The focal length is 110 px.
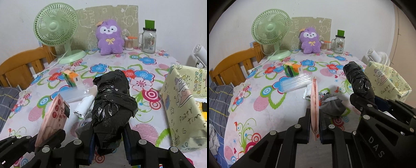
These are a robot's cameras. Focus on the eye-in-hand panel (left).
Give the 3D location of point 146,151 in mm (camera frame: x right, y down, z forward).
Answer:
(30, 47, 58)

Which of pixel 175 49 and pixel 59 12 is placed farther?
pixel 175 49

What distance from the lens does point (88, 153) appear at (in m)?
0.065

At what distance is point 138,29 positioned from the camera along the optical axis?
1.889 feet

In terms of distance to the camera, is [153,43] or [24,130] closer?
[24,130]

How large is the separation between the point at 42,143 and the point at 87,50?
64.3 cm

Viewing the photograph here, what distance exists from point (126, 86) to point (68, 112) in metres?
0.111

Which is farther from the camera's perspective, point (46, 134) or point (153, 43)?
point (153, 43)

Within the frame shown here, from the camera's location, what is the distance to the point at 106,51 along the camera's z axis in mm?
523

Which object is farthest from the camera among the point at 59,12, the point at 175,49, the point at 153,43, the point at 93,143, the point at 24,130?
the point at 175,49

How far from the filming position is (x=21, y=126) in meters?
0.214

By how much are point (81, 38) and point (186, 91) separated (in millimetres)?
647

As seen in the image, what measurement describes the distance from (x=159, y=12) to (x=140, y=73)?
19.68 inches

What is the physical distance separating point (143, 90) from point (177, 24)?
24.73 inches

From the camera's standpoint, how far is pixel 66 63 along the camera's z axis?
0.521 metres

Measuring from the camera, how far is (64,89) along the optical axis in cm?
32.7

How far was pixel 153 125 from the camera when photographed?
0.185m

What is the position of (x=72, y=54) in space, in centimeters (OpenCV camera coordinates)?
(-17.0, -16.4, 55.4)

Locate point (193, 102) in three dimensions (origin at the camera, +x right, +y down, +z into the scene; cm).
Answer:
(11.8, 2.0, 9.8)

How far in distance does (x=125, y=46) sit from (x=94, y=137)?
1.887ft

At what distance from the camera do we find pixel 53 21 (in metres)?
0.357

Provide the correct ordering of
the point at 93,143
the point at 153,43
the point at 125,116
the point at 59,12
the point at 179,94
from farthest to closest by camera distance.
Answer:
the point at 153,43, the point at 59,12, the point at 179,94, the point at 125,116, the point at 93,143

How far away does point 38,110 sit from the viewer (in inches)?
10.35
